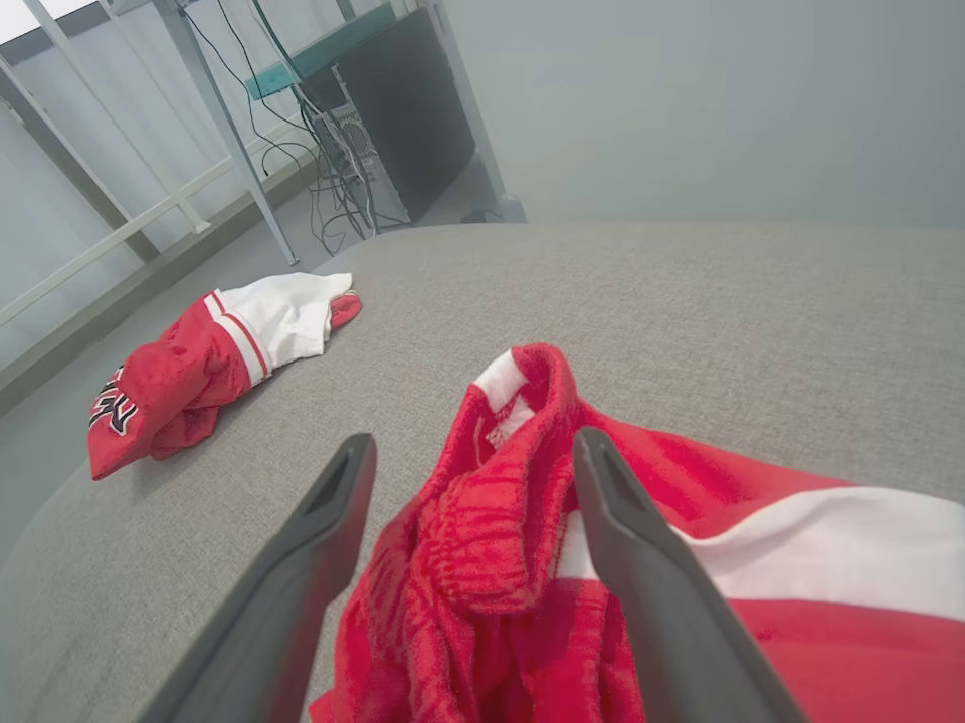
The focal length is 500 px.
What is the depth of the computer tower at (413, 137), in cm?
111.3
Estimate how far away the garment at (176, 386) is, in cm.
34.6
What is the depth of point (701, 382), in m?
0.212
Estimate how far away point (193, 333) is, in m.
0.338
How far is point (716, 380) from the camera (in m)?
0.210
